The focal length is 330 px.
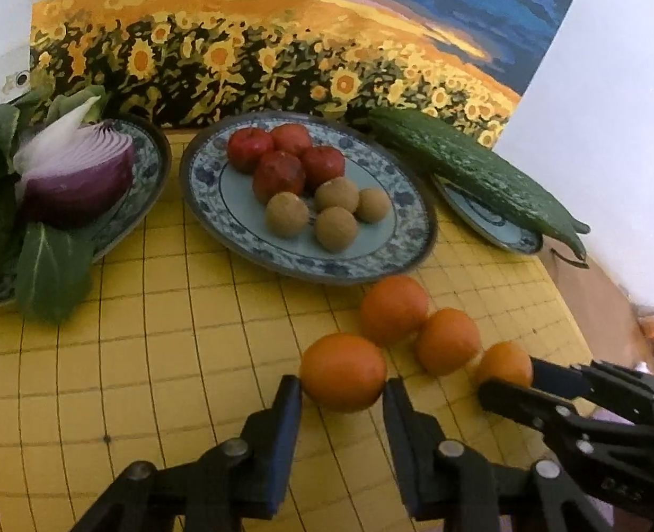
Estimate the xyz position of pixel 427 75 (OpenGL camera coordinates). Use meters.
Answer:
(0.095, 0.189, -0.268)

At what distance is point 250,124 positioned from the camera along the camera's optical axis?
0.233m

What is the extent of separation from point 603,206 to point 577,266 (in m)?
0.151

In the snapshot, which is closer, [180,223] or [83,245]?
[83,245]

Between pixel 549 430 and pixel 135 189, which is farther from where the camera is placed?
pixel 135 189

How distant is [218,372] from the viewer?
0.131 meters

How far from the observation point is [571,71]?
266 mm

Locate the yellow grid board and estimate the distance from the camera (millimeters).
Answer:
[140, 344], 126 millimeters

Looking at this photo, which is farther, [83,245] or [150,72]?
[150,72]

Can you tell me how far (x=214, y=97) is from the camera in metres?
0.232

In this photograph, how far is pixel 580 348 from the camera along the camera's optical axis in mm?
230

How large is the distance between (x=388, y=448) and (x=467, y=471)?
80mm

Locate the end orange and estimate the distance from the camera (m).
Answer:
(342, 372), 0.110 m

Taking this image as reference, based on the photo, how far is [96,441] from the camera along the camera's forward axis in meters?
0.093

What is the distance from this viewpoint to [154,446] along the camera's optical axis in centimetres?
10.2

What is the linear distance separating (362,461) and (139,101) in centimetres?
29.1

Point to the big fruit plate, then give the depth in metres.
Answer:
[406,238], 0.213 metres

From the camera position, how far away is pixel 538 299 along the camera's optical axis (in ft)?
0.807

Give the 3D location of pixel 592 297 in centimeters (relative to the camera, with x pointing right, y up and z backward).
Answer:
(33.5, -3.0, -30.8)

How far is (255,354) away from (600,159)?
482 millimetres
